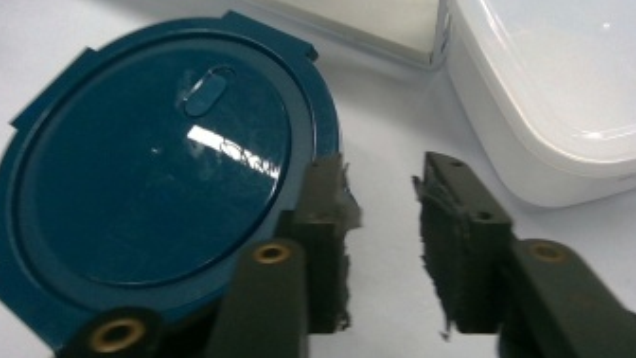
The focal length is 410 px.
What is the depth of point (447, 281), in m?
0.085
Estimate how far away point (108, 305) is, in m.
0.147
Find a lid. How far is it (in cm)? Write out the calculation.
Pixel: (173, 133)
Opposite edges: (18, 313), (281, 32)
Size in the image = √((281 - 18)² + (313 - 32)²) = 385 px
Real size ≈ 15.2 cm
Distance from the camera = focal length × real size / size in the image = 410 × 15.2 / 385 = 16.2 cm
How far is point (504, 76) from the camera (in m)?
0.172
